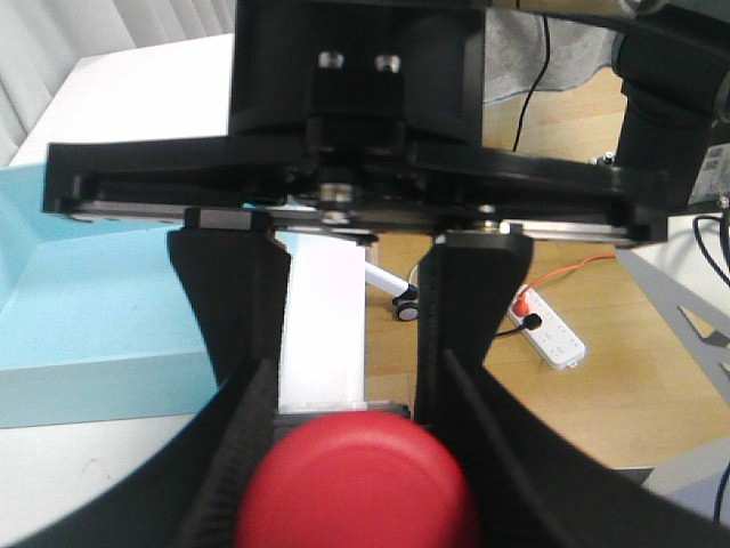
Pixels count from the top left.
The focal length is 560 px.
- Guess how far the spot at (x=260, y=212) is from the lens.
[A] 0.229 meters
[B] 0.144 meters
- [B]
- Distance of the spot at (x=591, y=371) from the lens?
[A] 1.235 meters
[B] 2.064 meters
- [A]
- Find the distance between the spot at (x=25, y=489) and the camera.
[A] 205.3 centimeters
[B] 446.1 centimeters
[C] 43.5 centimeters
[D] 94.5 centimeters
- [C]
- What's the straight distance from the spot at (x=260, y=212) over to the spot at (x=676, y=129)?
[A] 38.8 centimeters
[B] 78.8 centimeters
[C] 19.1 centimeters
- [A]
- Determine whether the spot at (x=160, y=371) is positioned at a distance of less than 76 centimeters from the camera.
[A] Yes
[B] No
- [A]
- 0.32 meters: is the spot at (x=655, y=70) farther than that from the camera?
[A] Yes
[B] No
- [A]
